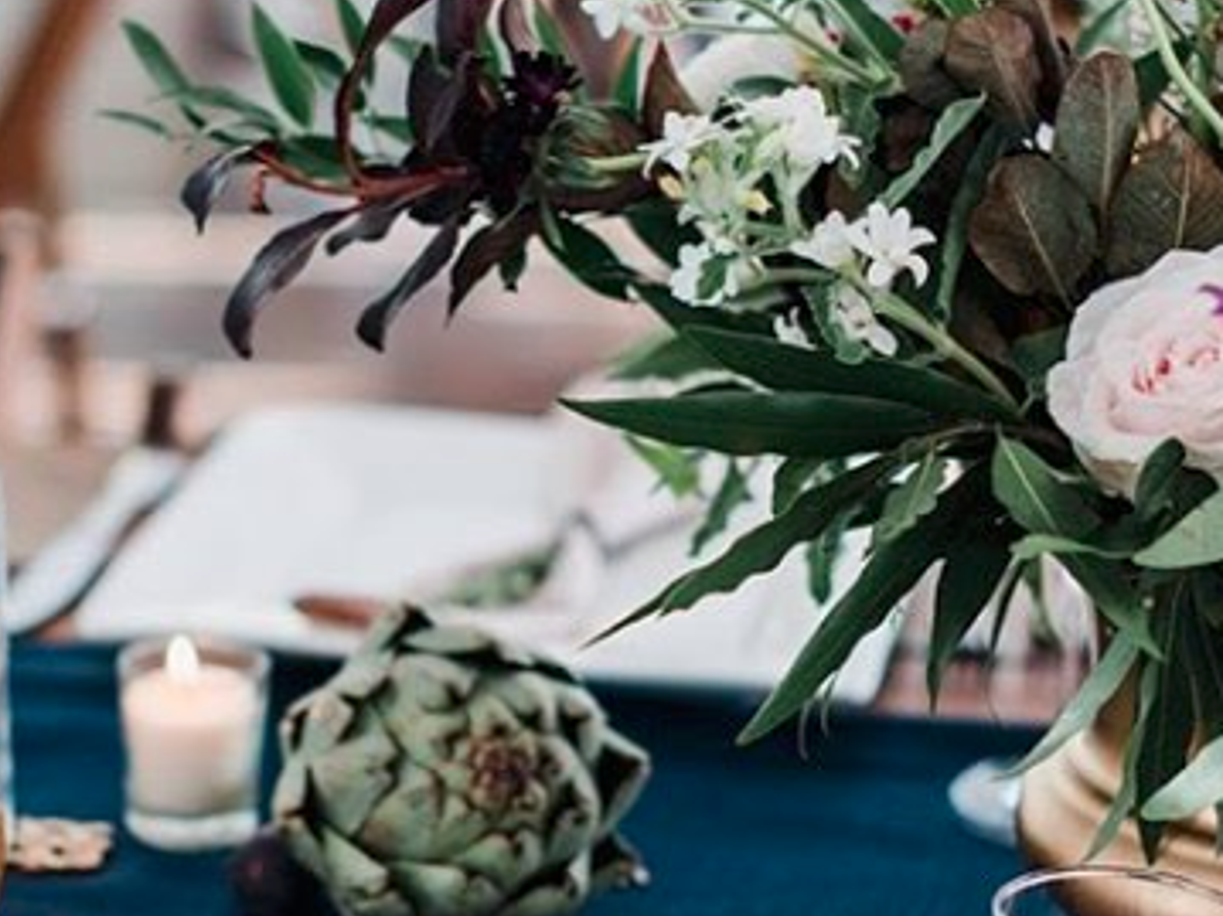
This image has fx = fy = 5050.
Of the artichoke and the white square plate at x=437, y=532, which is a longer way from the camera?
The white square plate

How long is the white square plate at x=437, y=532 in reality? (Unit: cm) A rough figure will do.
About 26 centimeters

